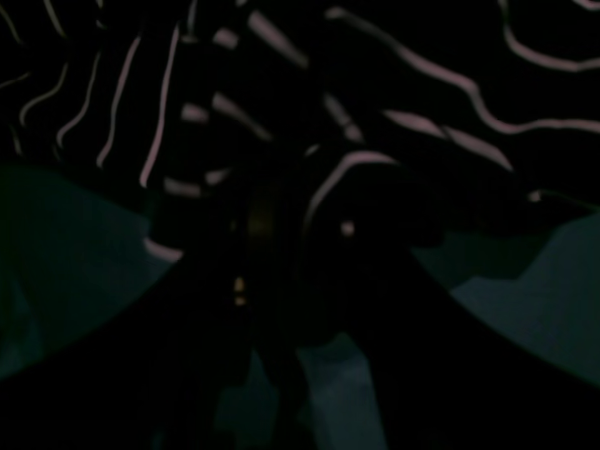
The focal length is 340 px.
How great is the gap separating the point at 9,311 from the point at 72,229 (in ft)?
0.21

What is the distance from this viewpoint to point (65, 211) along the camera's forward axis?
19.6 cm

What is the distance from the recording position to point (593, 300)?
0.15 metres

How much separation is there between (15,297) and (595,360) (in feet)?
0.99

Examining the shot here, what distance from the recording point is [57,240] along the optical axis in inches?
7.71

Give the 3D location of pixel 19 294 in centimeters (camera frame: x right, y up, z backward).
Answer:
(-16.4, -4.1, -19.8)

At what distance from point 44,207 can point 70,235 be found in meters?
0.02

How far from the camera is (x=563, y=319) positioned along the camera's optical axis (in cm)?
15.4

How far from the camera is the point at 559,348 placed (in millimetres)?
153

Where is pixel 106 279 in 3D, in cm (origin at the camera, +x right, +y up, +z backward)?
(-10.9, -3.1, -19.1)

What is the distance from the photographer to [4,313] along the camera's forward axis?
0.656 feet

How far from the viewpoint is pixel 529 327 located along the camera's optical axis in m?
0.15

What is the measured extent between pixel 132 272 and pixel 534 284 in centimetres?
20.2

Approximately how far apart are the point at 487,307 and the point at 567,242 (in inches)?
1.91

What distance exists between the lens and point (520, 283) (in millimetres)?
154

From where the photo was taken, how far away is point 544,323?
0.15 metres

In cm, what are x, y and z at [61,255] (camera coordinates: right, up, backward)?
(-13.7, -1.8, -19.5)

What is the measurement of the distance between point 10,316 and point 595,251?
0.31m
